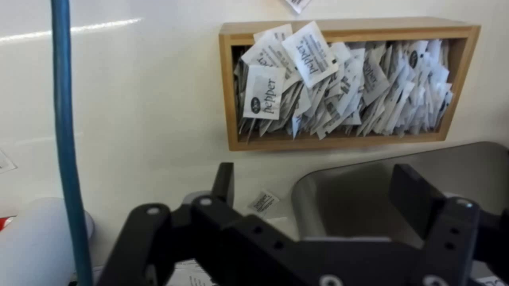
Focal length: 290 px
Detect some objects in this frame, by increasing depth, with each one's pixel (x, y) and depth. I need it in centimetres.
- white pepper packet: [280, 33], 19.1 cm
- white pepper packet: [268, 51], 19.5 cm
- white pepper packet: [307, 48], 19.6 cm
- white pepper packet: [342, 53], 20.5 cm
- white pepper packet: [264, 90], 20.6 cm
- wooden box: [463, 37], 20.6 cm
- white pepper packet: [416, 50], 20.9 cm
- white pepper packet: [434, 47], 21.0 cm
- white pepper packet: [377, 49], 21.2 cm
- white pepper packet: [376, 82], 21.5 cm
- white pepper packet: [304, 103], 21.6 cm
- white pepper packet: [296, 121], 22.4 cm
- white paper roll: [36, 250], 26.1 cm
- white pepper packet: [265, 201], 34.1 cm

